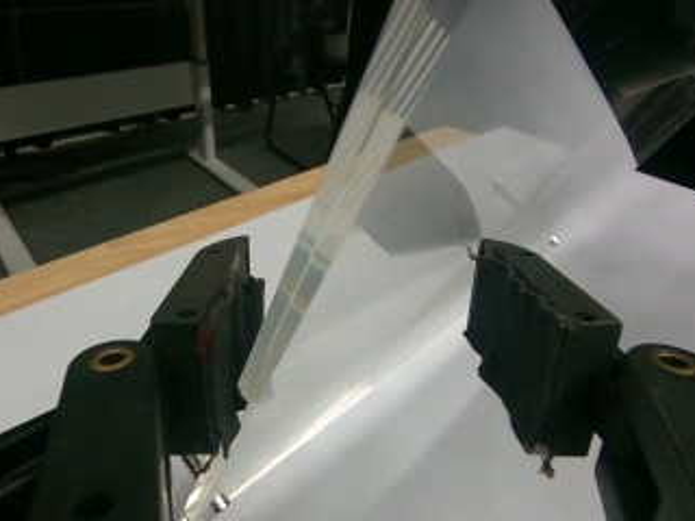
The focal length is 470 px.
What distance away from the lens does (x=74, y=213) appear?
151.9 centimetres

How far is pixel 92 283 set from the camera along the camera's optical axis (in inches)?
11.98

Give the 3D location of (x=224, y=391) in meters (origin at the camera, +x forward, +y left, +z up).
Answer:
(0.082, 0.022, -0.023)

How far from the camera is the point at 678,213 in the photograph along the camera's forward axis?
0.463m

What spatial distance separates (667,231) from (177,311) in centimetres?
47.8

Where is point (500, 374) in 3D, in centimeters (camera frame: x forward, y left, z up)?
(9.6, -3.0, -2.3)

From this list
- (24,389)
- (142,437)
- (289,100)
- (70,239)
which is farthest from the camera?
(289,100)

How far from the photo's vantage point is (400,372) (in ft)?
0.878

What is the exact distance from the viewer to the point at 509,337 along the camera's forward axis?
0.092 metres

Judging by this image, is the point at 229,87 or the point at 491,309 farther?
the point at 229,87

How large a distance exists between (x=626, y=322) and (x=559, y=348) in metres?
0.292

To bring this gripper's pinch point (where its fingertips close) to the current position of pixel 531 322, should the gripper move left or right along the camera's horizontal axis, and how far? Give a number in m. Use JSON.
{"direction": "right", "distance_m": 0.029}

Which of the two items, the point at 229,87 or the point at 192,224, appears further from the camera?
the point at 229,87

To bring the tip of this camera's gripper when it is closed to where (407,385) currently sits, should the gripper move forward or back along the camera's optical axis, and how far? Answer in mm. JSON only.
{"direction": "forward", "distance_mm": 147}

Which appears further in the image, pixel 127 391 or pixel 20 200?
pixel 20 200

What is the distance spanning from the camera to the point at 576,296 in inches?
3.26

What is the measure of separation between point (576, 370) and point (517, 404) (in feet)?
0.054

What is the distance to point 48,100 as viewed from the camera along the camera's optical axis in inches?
56.38

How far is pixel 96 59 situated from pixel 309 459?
1873 mm

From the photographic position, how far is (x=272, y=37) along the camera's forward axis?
2.271m

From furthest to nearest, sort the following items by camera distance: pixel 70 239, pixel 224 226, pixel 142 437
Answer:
pixel 70 239 > pixel 224 226 > pixel 142 437

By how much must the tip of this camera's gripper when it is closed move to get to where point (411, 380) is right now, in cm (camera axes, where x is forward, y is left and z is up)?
(15.0, -3.2, -5.9)

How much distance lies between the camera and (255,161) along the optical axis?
6.338 feet

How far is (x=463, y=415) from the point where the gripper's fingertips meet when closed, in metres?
0.163

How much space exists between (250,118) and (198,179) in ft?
2.229

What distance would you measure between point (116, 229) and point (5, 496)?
158.6cm

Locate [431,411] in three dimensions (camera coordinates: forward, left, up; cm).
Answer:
(24.8, -4.3, -7.9)
